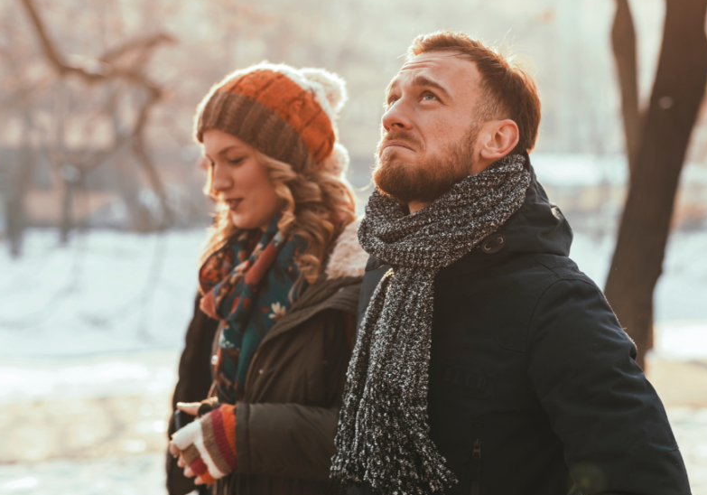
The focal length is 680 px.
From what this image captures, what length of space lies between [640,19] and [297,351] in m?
16.8

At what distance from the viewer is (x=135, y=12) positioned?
14.6m

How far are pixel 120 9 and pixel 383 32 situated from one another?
624 centimetres

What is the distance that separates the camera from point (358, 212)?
8.46 feet

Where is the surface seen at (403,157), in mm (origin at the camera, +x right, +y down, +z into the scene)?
(112, -203, 1532)

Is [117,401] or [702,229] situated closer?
[117,401]

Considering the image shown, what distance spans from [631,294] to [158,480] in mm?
3448

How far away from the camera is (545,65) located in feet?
62.9

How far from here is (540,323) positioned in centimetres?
131

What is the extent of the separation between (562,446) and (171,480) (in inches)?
57.2

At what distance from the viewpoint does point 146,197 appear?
56.8 feet

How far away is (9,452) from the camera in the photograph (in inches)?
209

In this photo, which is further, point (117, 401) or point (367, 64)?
point (367, 64)

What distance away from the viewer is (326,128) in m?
2.39

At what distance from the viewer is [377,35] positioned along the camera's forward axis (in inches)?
664

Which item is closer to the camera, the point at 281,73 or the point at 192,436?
the point at 192,436

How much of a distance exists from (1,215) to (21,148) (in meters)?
1.72

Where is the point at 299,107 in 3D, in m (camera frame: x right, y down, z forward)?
(-0.19, -0.48, 2.31)

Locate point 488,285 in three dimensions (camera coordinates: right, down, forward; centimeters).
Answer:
(28, 8, 141)

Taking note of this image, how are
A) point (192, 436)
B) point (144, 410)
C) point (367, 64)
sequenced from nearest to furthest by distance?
1. point (192, 436)
2. point (144, 410)
3. point (367, 64)

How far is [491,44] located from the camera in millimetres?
1614

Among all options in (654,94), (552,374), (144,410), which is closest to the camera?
(552,374)

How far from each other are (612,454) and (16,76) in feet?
48.5
